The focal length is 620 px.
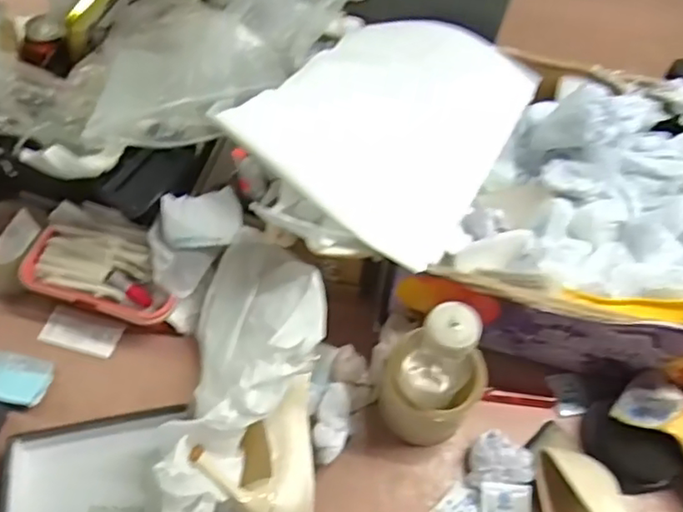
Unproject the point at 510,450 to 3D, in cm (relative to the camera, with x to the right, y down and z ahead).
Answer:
(15.7, 18.0, 57.8)

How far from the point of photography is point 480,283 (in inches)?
21.47

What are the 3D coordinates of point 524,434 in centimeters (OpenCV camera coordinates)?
(18.2, 17.8, 62.4)

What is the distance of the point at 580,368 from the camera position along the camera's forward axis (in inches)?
24.73

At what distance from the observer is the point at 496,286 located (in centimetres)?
54.5

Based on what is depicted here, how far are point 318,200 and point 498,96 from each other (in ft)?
0.882

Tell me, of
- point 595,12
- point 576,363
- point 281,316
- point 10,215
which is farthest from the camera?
point 595,12

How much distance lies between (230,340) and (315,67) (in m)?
0.321

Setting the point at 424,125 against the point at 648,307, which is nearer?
the point at 648,307

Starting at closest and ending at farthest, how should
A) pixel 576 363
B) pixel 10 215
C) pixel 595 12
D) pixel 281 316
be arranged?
pixel 281 316, pixel 576 363, pixel 10 215, pixel 595 12

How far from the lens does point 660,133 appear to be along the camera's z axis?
0.680 m

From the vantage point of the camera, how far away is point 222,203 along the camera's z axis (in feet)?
2.011

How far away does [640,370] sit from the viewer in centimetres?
60.8

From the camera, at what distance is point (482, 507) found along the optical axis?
0.570 meters

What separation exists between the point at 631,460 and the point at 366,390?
0.840 feet

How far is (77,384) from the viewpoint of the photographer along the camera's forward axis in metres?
0.630

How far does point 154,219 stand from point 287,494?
0.292m

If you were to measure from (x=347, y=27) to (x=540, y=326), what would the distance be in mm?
422

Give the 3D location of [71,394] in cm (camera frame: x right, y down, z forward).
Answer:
(-27.1, 13.9, 62.4)

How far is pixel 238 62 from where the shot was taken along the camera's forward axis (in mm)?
653

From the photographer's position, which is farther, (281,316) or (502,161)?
(502,161)

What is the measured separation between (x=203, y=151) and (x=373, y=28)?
0.885ft
